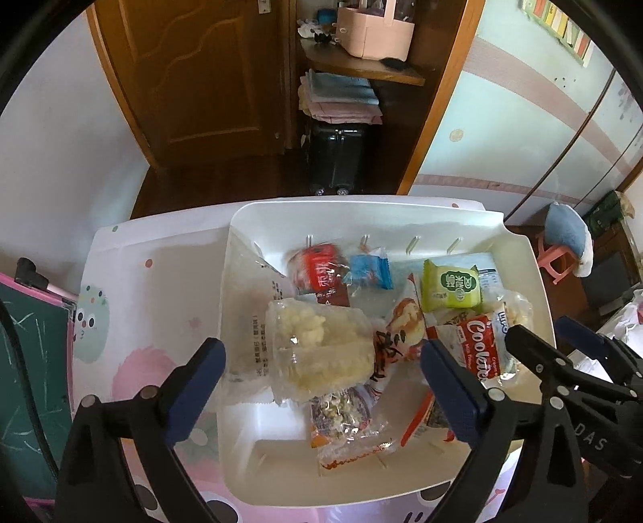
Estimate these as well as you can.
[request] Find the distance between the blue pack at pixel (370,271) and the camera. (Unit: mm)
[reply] Estimated at 262 millimeters.
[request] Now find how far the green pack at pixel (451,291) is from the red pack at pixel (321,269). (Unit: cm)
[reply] Estimated: 12.6 centimeters.
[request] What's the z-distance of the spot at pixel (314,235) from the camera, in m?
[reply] I'd estimate 0.253 meters.
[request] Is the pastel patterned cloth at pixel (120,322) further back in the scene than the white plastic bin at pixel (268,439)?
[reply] Yes
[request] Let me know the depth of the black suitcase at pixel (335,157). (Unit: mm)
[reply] It's about 928 millimeters away.
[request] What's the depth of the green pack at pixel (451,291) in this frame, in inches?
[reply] Around 8.1 inches.
